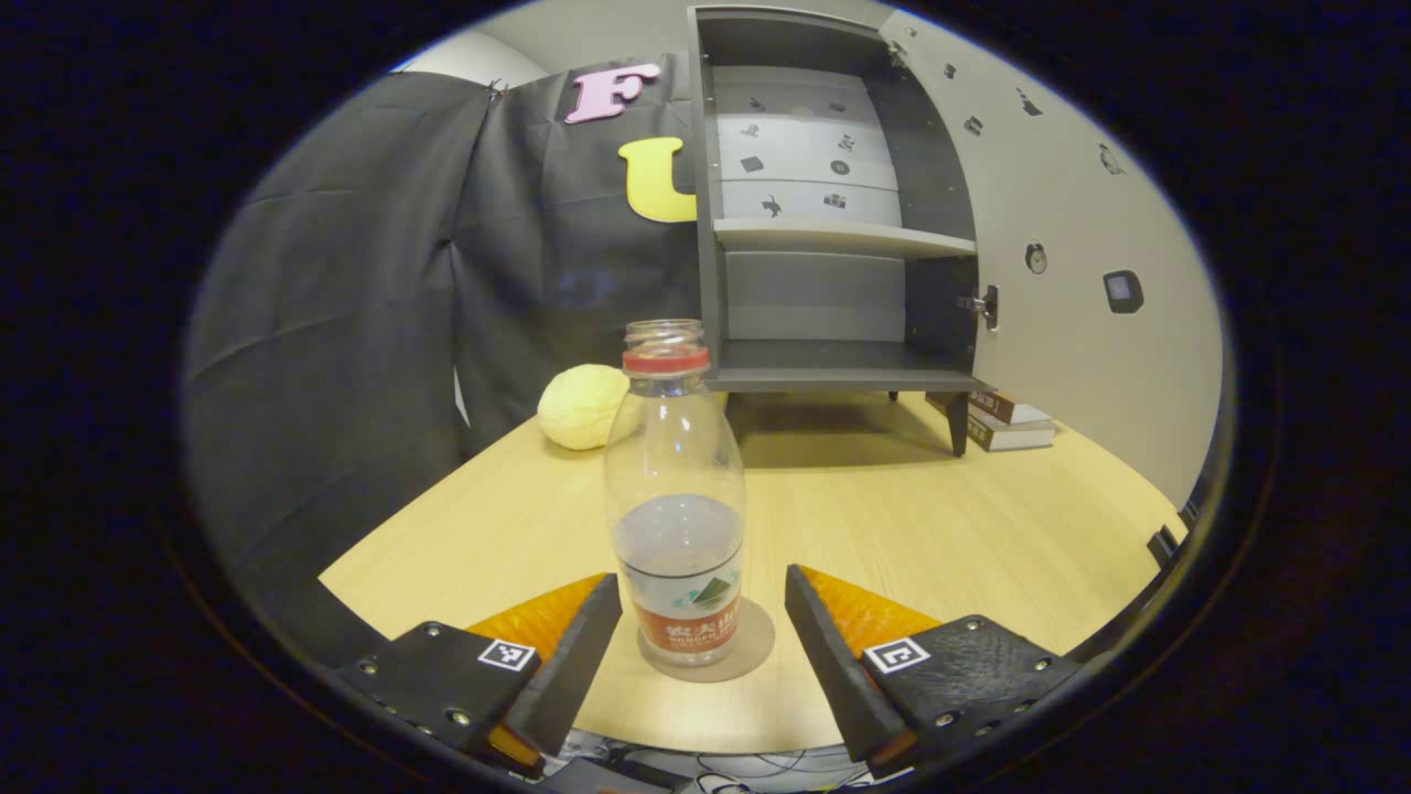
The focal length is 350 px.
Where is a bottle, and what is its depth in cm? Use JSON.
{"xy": [674, 470], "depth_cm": 13.1}
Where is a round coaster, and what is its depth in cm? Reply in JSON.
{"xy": [746, 657], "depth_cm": 18.5}
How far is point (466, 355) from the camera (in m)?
0.793
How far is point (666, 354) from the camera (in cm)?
12.9
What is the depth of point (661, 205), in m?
0.706
